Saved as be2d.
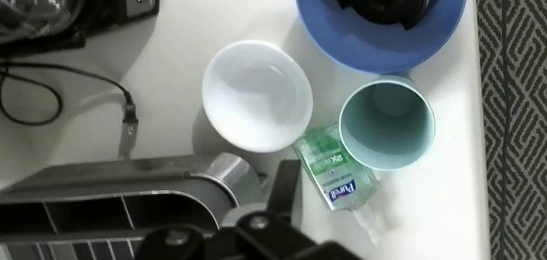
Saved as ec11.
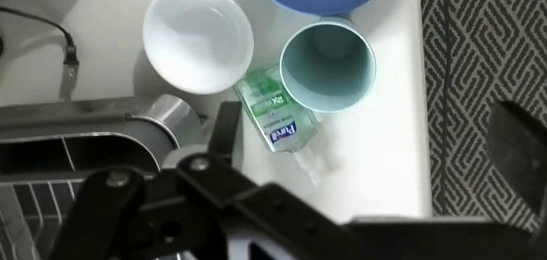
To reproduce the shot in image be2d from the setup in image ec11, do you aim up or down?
Up
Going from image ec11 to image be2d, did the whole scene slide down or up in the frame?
Down
